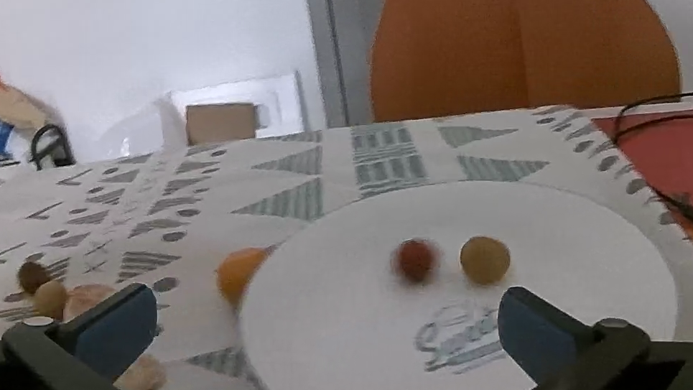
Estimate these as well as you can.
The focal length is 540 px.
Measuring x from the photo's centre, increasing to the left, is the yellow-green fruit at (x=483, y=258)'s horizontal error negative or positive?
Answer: Negative.
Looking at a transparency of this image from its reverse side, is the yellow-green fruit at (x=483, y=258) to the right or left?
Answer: Left.
